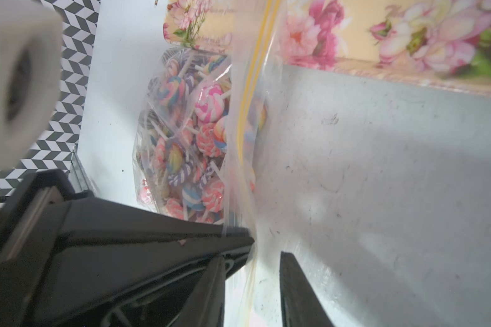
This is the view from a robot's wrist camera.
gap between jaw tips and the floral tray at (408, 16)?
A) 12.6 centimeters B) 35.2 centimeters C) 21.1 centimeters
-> A) 12.6 centimeters
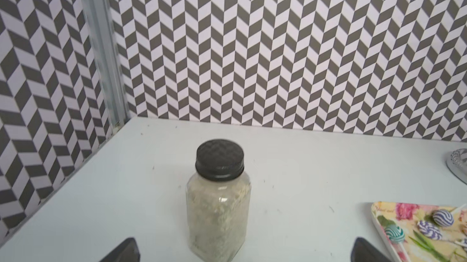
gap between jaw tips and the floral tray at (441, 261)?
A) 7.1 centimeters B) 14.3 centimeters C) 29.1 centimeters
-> C) 29.1 centimeters
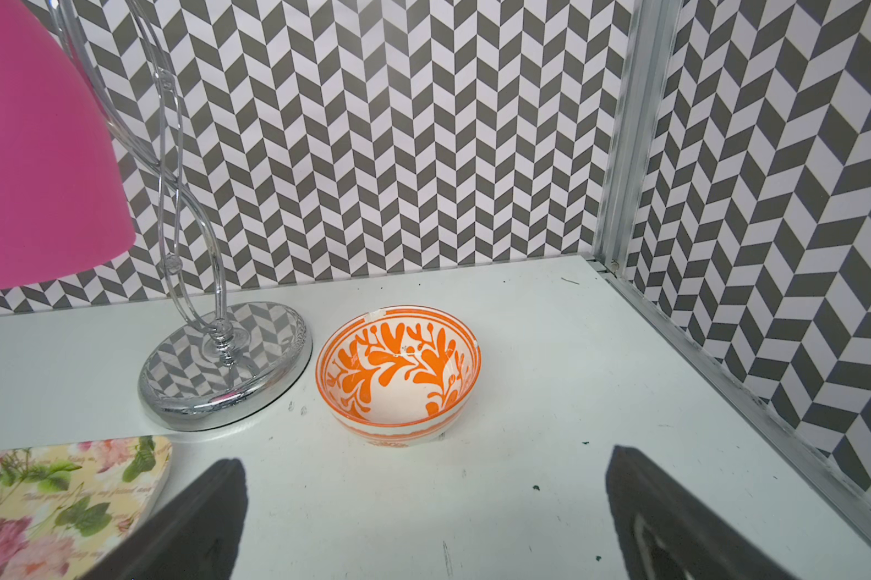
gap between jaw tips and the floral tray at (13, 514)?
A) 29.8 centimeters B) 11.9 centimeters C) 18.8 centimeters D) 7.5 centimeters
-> A) 29.8 centimeters
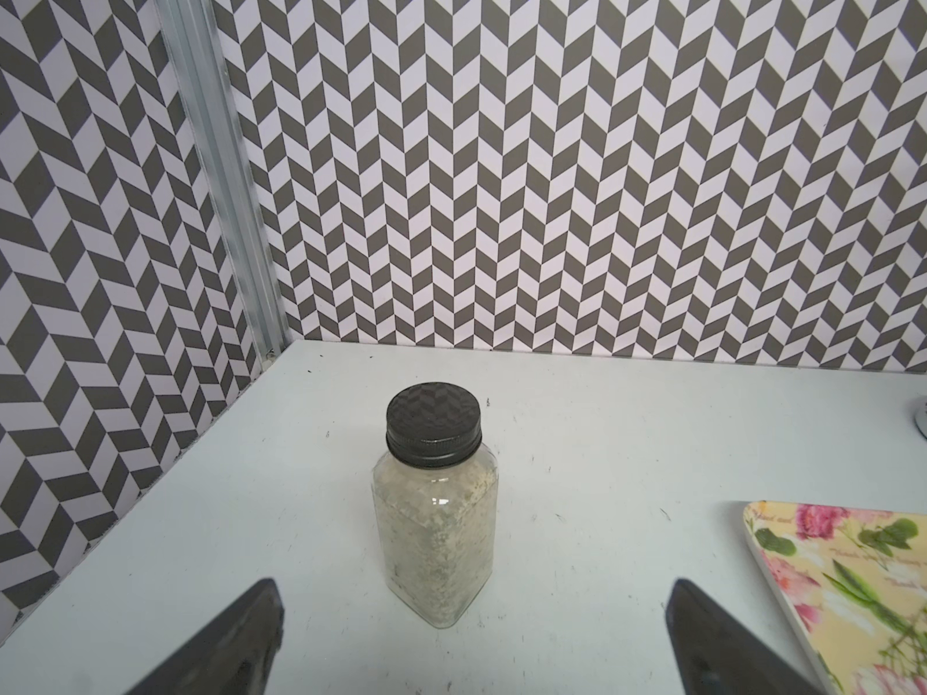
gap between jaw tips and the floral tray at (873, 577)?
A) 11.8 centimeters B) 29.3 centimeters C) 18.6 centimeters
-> B) 29.3 centimeters
